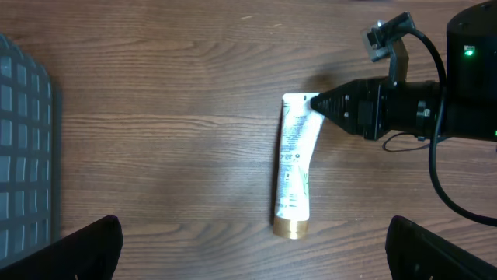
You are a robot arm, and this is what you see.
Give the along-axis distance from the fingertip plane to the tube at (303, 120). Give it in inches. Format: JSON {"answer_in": 10.5}
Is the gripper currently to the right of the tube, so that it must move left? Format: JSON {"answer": false}
